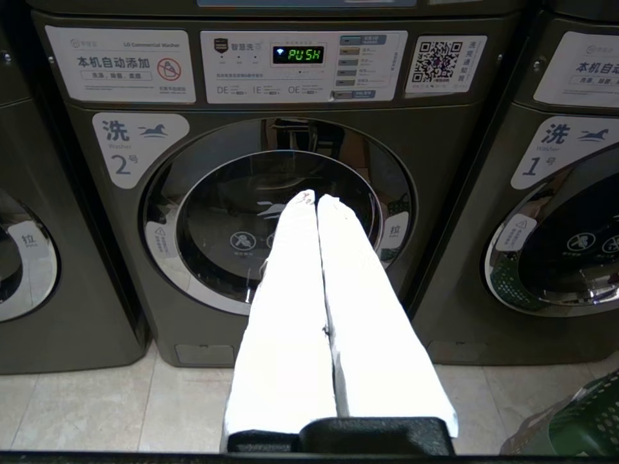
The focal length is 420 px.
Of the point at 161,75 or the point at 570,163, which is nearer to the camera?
the point at 161,75

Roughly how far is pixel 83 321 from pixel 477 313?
3.260ft

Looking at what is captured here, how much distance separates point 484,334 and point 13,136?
116.3 cm

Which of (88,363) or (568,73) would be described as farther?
(88,363)

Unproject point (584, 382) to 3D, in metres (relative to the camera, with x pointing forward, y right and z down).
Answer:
(1.304, 0.809, 0.446)

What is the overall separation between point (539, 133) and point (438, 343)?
2.246 ft

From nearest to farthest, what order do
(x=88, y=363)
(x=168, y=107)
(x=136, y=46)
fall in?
(x=136, y=46) < (x=168, y=107) < (x=88, y=363)

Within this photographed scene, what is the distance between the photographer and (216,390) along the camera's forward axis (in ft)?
3.940

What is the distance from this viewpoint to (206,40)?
54.9 cm

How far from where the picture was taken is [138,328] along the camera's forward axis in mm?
1165

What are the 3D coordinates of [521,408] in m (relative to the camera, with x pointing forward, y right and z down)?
(1.243, 0.600, 0.502)

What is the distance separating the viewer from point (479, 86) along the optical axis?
2.200 feet

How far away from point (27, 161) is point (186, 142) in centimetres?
28.0

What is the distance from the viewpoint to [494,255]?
3.050 feet

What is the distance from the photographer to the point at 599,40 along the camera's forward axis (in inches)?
23.91

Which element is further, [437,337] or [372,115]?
[437,337]

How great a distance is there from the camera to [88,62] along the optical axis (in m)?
0.557

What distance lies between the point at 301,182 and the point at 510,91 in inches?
14.37

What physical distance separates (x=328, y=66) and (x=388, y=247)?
1.438 feet

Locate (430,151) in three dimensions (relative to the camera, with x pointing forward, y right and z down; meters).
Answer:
(0.747, 0.205, -0.138)

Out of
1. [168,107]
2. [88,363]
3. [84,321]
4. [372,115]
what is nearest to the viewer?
[168,107]

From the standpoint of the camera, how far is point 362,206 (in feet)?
2.689

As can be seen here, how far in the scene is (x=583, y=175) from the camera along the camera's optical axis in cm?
78.4
